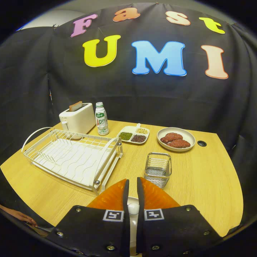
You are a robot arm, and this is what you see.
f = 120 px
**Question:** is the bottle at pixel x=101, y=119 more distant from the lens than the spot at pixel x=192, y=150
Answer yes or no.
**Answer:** Yes

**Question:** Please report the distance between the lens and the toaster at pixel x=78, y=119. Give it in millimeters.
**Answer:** Estimated at 562 mm.

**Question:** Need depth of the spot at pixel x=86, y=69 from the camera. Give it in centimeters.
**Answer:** That's 74.4 cm.

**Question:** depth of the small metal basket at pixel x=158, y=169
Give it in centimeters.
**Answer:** I'd say 37.4 cm.

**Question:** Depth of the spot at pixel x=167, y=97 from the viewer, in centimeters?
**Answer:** About 69.7 cm.

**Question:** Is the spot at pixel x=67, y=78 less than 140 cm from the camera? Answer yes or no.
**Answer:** Yes

